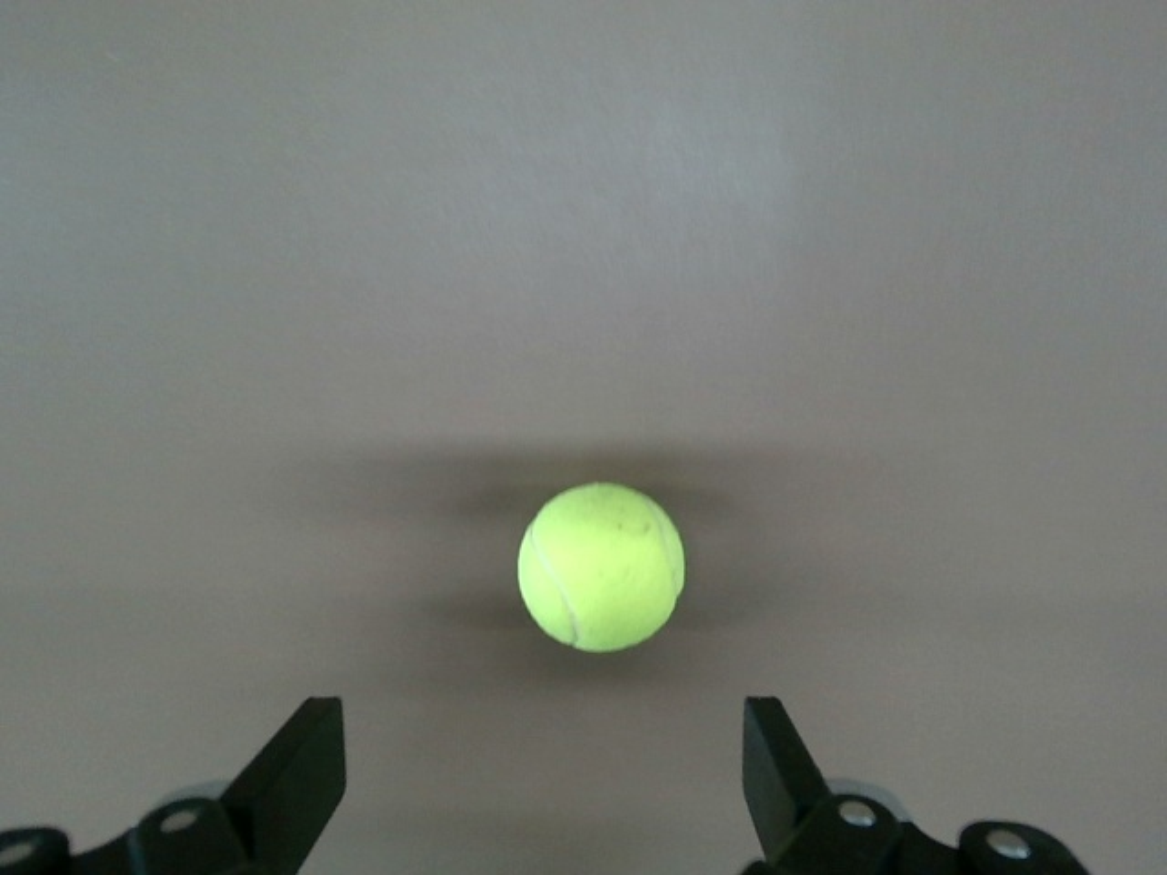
Width-wise, the tennis ball comes in at 64 millimetres.
